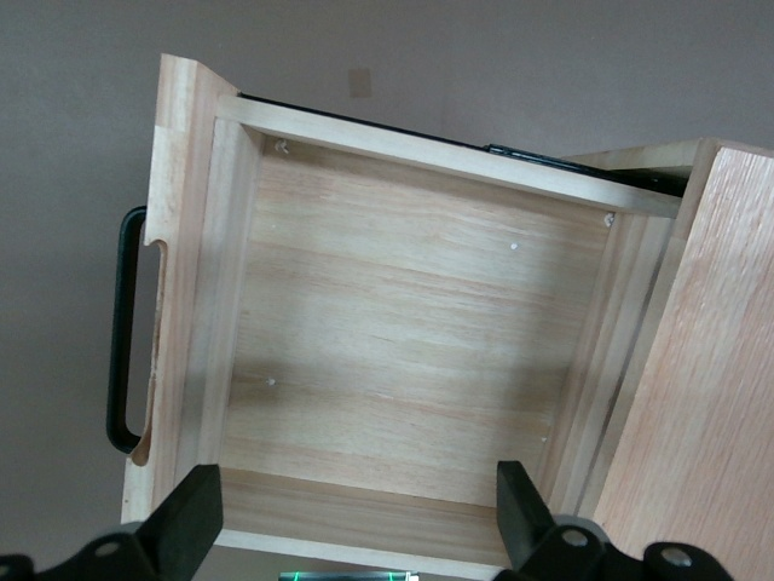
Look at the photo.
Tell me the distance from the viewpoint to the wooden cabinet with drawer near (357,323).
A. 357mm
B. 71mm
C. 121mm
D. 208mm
A

